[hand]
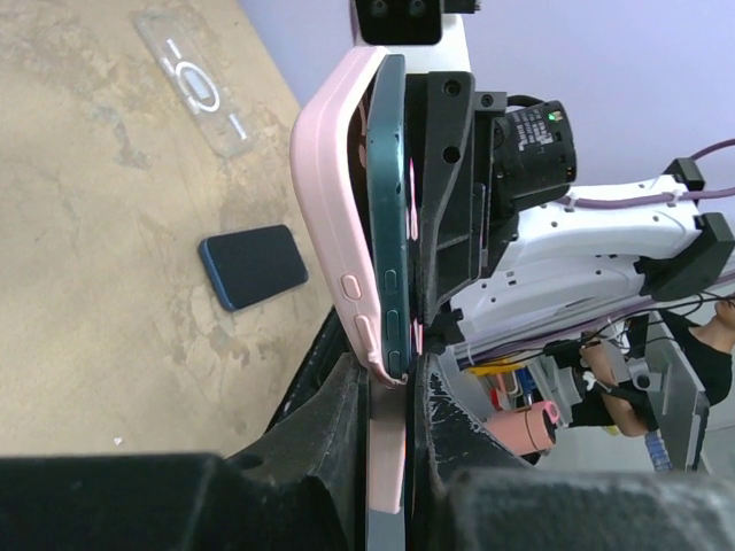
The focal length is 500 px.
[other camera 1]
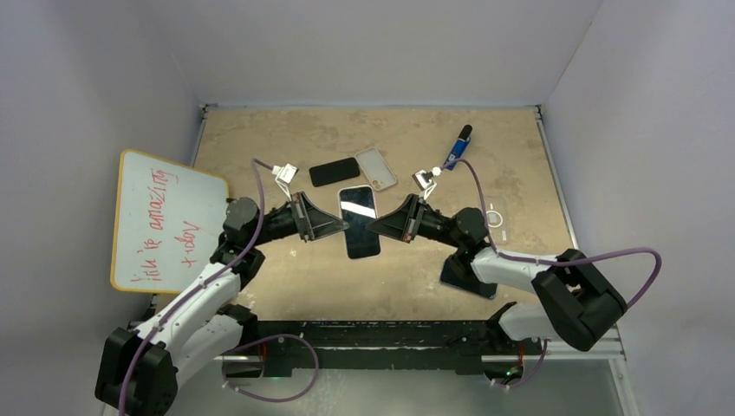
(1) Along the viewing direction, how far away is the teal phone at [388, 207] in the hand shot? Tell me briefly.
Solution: 10.0 centimetres from the camera.
